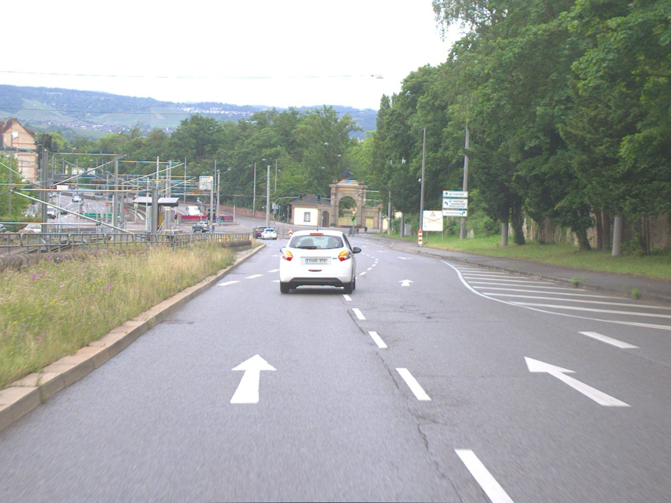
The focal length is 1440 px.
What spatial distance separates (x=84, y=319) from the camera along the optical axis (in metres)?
17.5

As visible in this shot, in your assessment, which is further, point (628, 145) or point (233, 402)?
point (628, 145)

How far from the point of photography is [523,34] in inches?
2645

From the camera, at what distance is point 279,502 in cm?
787

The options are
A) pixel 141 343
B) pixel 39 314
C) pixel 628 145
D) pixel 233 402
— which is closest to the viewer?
pixel 233 402

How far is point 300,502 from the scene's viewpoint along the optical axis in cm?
789

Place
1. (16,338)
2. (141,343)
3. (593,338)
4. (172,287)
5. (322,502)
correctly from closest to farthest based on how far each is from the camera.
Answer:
1. (322,502)
2. (16,338)
3. (141,343)
4. (593,338)
5. (172,287)

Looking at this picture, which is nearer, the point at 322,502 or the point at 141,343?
the point at 322,502

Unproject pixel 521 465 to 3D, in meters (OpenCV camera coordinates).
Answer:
(1.18, 1.35, 9.12)

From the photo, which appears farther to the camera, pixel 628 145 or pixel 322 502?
pixel 628 145

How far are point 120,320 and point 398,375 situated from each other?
585 cm

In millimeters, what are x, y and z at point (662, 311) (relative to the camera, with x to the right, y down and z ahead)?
(5967, 1088, 26261)

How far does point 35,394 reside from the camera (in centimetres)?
1130

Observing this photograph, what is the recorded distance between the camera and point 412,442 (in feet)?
32.9

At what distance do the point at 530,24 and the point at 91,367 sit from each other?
5055 cm

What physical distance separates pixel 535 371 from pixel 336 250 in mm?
17031

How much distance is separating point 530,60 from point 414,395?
50.0 m

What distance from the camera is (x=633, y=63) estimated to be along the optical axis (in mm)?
37969

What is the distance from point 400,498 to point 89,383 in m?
6.14

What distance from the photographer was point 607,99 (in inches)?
1945

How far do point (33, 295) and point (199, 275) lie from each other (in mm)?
14239

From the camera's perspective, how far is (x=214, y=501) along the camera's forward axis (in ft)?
25.8

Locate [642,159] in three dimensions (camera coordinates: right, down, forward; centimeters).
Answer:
(1013, -302, 4752)
